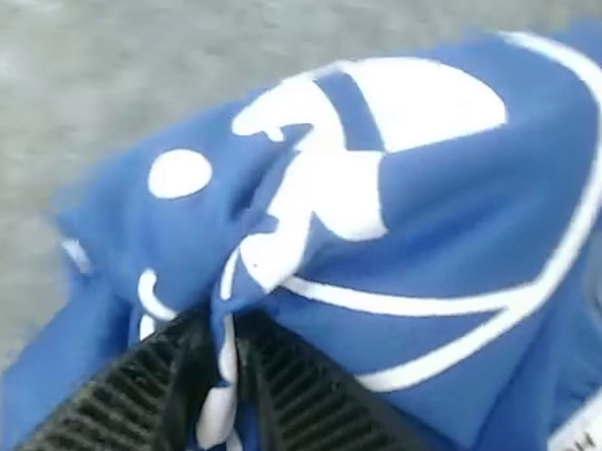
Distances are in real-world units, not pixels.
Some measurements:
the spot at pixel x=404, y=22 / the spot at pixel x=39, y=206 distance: 3.6 inches
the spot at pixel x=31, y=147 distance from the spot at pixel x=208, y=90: 1.6 inches
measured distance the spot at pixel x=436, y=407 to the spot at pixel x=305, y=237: 1.6 inches
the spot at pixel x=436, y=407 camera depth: 4.6 inches
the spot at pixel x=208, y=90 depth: 5.3 inches
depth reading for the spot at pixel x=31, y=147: 5.1 inches
